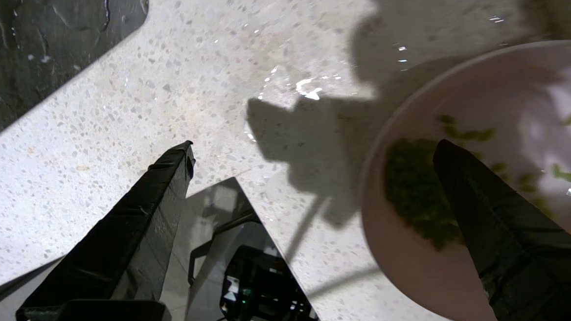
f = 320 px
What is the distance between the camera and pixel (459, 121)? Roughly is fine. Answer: about 15 cm
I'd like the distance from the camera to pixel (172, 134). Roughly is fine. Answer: about 19 cm
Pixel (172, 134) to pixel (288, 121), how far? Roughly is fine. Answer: about 7 cm
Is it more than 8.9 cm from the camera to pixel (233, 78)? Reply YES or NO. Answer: YES
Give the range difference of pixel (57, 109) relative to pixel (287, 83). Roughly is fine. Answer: about 4 cm
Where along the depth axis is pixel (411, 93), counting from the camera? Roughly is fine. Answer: about 15 cm
